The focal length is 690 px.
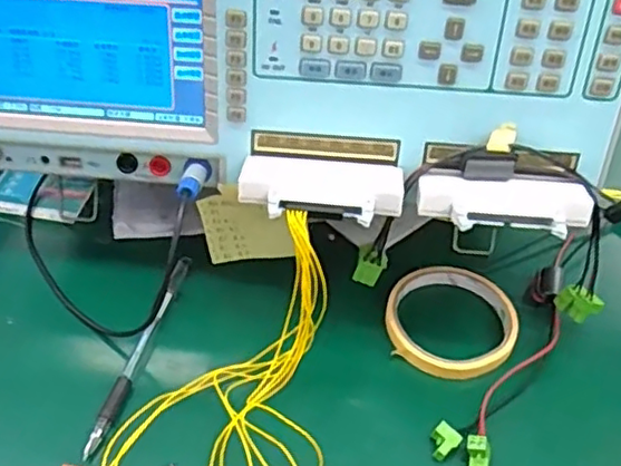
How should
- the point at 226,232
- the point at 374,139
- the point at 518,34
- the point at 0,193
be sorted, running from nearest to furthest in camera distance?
1. the point at 518,34
2. the point at 374,139
3. the point at 226,232
4. the point at 0,193

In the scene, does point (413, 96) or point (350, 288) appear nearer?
point (413, 96)

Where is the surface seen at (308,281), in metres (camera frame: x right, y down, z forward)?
(-0.001, 0.028, 0.403)

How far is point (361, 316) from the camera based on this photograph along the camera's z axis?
18.84 inches

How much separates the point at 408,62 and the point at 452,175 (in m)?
0.071

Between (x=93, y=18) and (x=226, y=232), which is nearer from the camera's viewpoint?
(x=93, y=18)

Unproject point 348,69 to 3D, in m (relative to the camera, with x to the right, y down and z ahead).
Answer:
(0.022, -0.094, 0.396)

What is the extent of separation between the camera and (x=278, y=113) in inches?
16.38

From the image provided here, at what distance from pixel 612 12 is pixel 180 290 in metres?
0.324

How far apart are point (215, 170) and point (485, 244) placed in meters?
0.222

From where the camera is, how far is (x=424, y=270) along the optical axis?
50.6cm

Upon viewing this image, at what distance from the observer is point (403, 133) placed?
0.416m

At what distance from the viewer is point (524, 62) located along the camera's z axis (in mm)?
388

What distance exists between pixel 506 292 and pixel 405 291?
73 mm

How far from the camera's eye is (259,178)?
40.6 centimetres

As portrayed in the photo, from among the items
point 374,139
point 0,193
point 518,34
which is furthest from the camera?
point 0,193

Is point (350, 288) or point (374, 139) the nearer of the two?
point (374, 139)

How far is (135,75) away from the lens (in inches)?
16.33

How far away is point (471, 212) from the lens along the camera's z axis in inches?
15.46

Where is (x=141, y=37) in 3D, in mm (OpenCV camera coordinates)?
(-100, -115, 403)

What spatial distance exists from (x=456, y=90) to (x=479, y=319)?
16.4 cm

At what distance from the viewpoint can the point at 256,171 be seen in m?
0.413

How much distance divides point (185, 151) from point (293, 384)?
0.534ft
